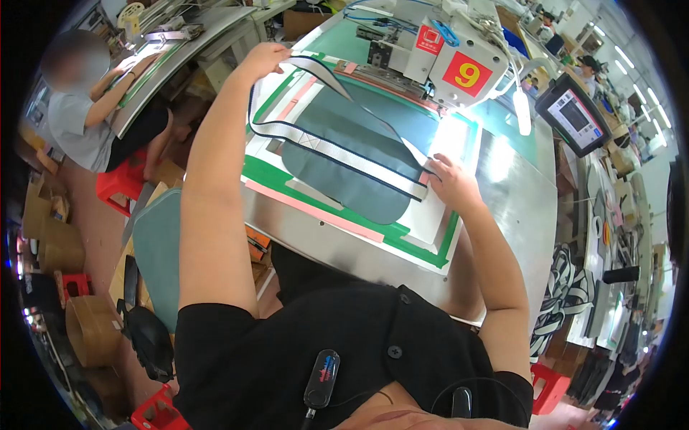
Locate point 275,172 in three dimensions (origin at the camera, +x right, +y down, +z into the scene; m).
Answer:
(-0.137, -0.075, 0.410)

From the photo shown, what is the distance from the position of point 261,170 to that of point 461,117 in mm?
489

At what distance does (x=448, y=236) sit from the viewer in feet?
1.324

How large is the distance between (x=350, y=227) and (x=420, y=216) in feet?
0.452

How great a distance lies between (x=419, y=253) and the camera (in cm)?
39.6

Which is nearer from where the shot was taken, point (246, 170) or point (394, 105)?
point (246, 170)

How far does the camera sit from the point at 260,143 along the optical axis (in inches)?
16.68

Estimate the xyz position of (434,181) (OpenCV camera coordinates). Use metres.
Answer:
(0.171, -0.058, 0.407)

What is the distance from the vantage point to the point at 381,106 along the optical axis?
47.2cm

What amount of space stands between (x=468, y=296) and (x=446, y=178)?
259mm

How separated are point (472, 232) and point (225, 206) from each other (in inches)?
14.95

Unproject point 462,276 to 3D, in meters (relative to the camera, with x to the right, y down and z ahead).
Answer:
(0.244, 0.138, 0.407)

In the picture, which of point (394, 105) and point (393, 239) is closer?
point (393, 239)

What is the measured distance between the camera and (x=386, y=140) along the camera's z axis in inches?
17.46

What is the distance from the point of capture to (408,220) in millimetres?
408

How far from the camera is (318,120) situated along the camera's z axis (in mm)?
436

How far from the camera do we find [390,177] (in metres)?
0.421

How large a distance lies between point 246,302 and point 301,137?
33.5 centimetres

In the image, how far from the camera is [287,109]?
446 millimetres

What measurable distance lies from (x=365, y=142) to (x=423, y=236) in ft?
0.723
